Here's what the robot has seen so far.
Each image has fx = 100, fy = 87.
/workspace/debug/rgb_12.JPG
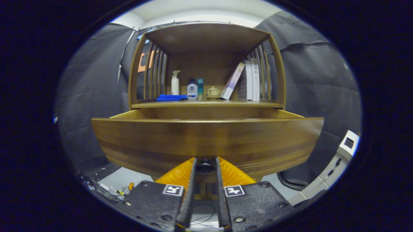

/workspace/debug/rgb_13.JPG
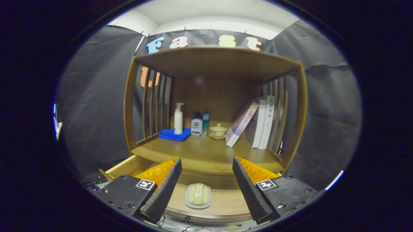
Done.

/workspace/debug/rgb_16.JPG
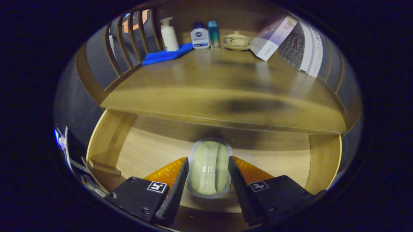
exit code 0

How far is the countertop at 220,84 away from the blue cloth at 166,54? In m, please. roughly 0.230 metres
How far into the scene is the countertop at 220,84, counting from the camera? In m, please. Roughly 0.126 metres.
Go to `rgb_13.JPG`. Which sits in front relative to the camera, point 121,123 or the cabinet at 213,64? the cabinet at 213,64
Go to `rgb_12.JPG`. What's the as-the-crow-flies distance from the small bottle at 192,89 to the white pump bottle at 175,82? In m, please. Close to 0.115 metres.
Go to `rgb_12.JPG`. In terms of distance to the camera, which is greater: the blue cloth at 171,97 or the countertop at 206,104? The blue cloth is deeper.
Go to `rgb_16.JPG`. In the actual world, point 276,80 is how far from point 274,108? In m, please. The distance is about 0.077 metres.
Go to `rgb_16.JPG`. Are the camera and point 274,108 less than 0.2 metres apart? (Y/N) Y.
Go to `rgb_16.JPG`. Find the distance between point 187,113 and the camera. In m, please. 0.099 metres or so.
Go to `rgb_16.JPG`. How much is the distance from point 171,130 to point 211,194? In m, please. About 0.170 metres.
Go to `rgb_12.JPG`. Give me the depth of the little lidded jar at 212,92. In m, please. Somewhere near 0.552 metres.
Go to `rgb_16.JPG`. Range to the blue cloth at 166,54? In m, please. Roughly 0.223 metres from the viewpoint.
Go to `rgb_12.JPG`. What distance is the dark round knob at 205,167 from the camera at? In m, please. It's 0.126 metres away.
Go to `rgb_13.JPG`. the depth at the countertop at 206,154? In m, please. About 0.355 metres.
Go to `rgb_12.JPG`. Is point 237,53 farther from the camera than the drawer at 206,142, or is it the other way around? Point 237,53.
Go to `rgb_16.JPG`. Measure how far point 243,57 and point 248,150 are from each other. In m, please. It's about 0.236 metres.
